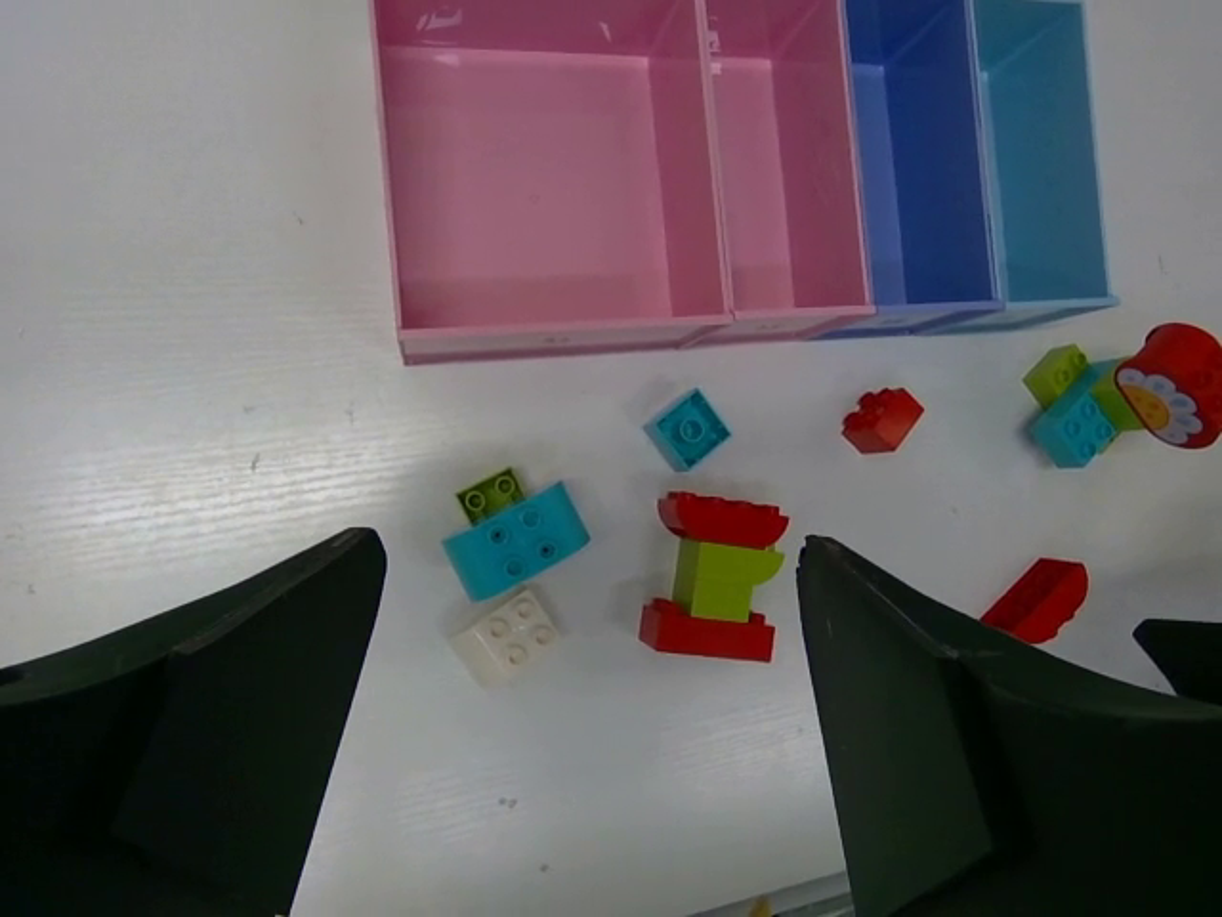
Q1. The small teal square brick seen at column 690, row 428 stays where it is. Does the small yellow-green brick seen at column 1062, row 363 need to be moved left or right to reach it?
A1. Left.

Q2. Is the small teal square brick seen at column 690, row 428 too wide to fit between gripper fingers opened all the way to 0.07 meters? True or false?
A2. False.

